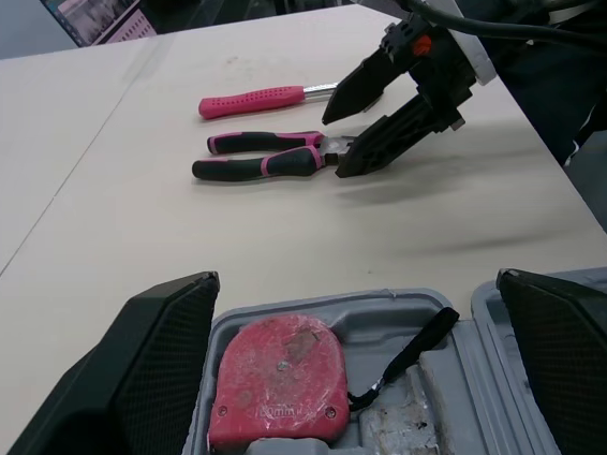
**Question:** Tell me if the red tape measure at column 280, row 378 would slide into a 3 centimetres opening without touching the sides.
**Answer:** no

